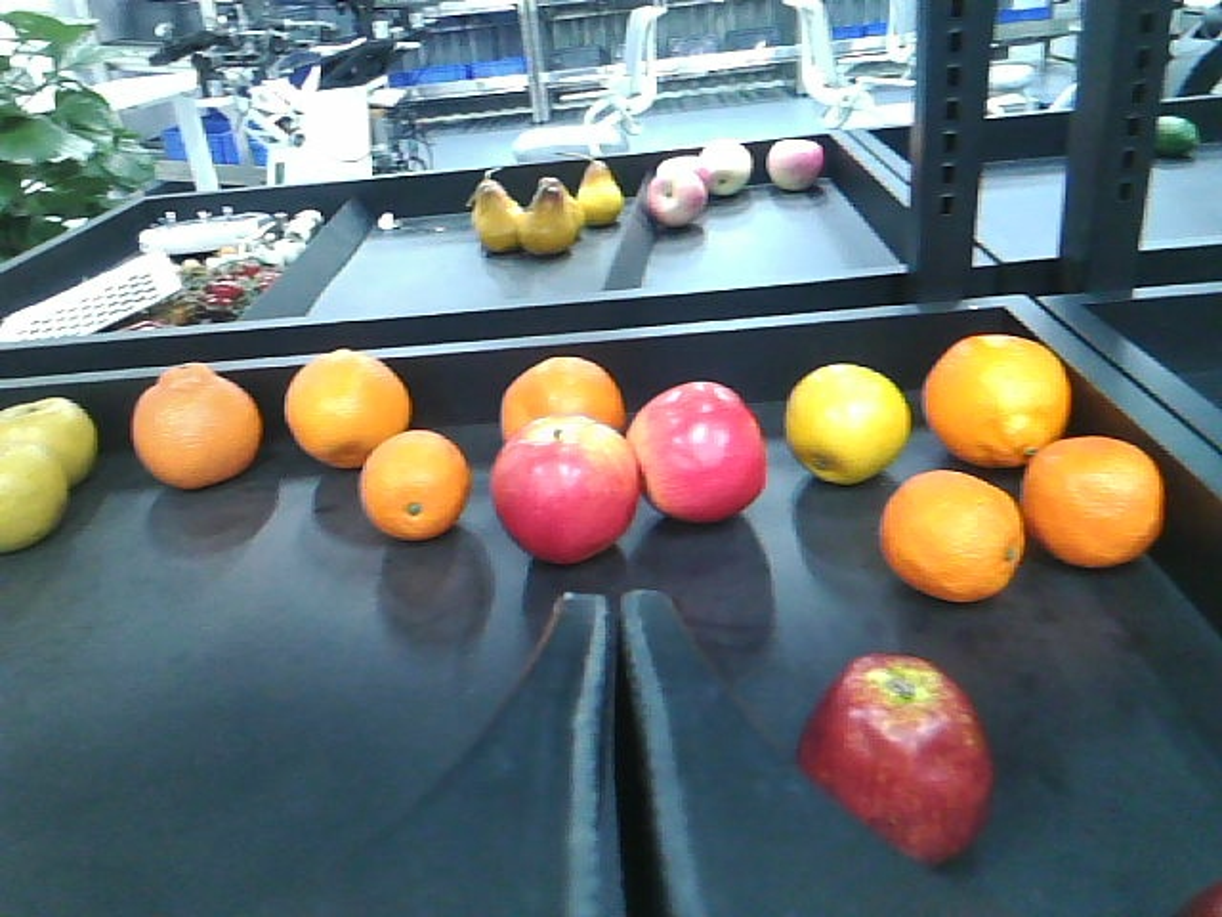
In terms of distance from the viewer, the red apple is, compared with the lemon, closer.
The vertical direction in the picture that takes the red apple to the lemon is up.
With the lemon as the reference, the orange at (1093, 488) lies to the right in the picture.
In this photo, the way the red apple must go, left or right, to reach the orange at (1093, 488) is right.
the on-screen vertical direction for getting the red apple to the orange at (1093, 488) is up
